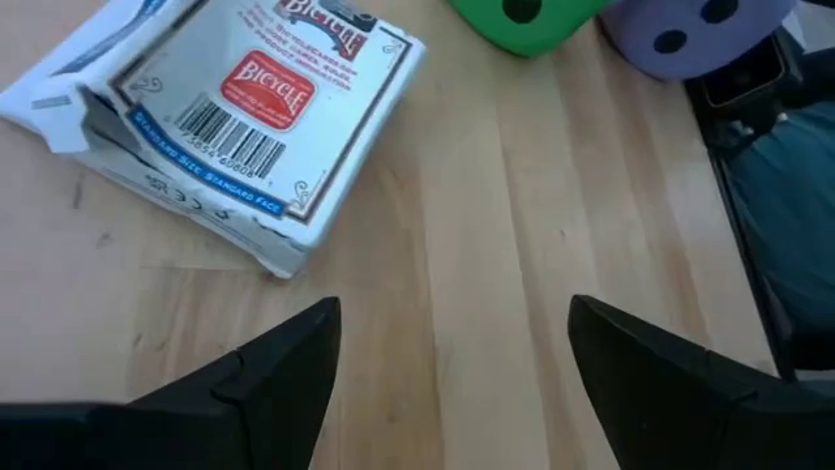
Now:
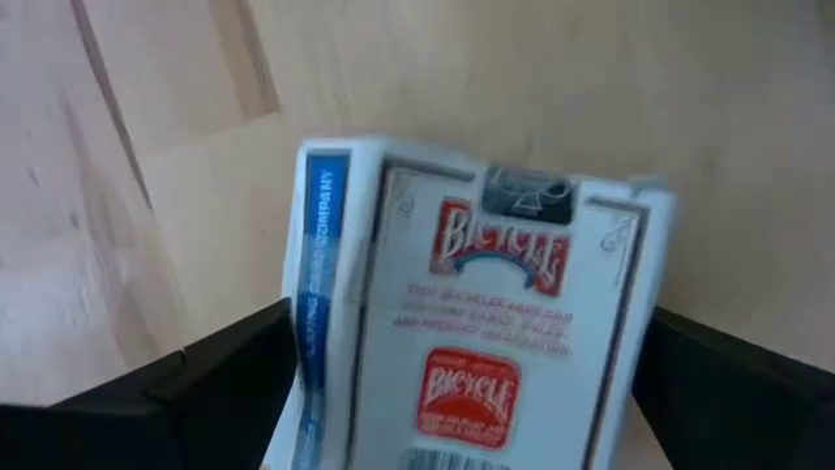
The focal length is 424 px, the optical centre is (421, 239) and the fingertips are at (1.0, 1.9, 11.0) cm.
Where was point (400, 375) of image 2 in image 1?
[224, 48]
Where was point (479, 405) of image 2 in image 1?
[276, 99]
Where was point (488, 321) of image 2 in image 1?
[301, 55]
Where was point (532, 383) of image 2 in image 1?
[320, 100]
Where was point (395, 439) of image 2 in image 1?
[199, 86]
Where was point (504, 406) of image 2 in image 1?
[295, 106]
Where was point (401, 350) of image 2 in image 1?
[232, 35]
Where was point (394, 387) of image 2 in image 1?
[216, 52]
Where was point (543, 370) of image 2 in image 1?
[330, 93]
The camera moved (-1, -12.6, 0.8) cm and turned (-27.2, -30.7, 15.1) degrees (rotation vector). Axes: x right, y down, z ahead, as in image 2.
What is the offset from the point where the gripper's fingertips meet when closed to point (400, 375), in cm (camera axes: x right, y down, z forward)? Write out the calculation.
Same point in image 1: (224, 48)
Lens distortion: small
With the camera's turn undone = (224, 48) rotated by (27.2, 30.7, -15.1) degrees = (360, -177)
Disparity in y = -177 − 375 = -552 px
Pixels from centre = -177 − 239 = -416 px
Depth = (focal length × move down − pixels from centre × move ahead) ÷ disparity = (424 × (-12.6) − (-416) × 0.8) ÷ (-552) = (-5342.4 − (-332.8)) ÷ (-552) = -5009.6 ÷ (-552) = 9.1 cm
Right of the camera = (x − centre x) × depth ÷ focal length = (400 − 421) × 9.1 ÷ 424 = -0.5 cm
Down from the camera = (y − centre y) × depth ÷ focal length = (375 − 239) × 9.1 ÷ 424 = 2.9 cm
From the fingertips = (right, down, depth) − fingertips = (-0.5, 2.9, 9.1) − (1.0, 1.9, 11.0) = (-1.5, 1.0, -1.9) cm
Between the fingers? yes
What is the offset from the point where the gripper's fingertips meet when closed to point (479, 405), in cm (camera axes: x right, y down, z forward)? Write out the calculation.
Same point in image 1: (276, 99)
Lens distortion: small
With the camera's turn undone = (276, 99) rotated by (27.2, 30.7, -15.1) degrees = (433, -143)
Disparity in y = -143 − 405 = -548 px
Pixels from centre = -143 − 239 = -382 px
Depth = (focal length × move down − pixels from centre × move ahead) ÷ disparity = (424 × (-12.6) − (-382) × 0.8) ÷ (-548) = (-5342.4 − (-305.6)) ÷ (-548) = -5036.8 ÷ (-548) = 9.2 cm
Right of the camera = (x − centre x) × depth ÷ focal length = (479 − 421) × 9.2 ÷ 424 = 1.3 cm
Down from the camera = (y − centre y) × depth ÷ focal length = (405 − 239) × 9.2 ÷ 424 = 3.6 cm
From the fingertips = (right, down, depth) − fingertips = (1.3, 3.6, 9.2) − (1.0, 1.9, 11.0) = (0.3, 1.7, -1.8) cm
Between the fingers? yes
